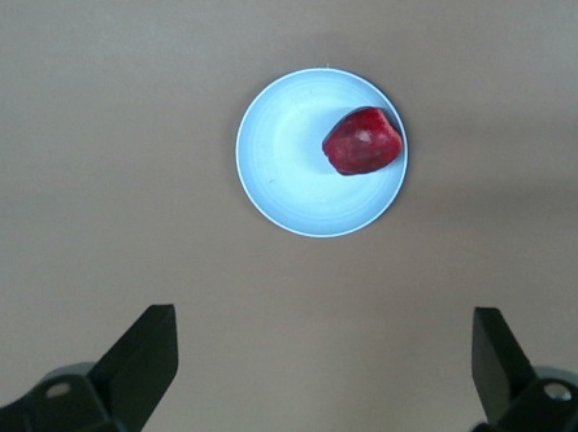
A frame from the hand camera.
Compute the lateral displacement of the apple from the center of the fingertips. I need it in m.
About 0.016 meters to the right, I think.
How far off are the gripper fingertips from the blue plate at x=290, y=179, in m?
About 0.446 meters.
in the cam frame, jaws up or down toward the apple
The gripper should go up.
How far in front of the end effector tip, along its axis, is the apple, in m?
0.376 meters along the approach axis.
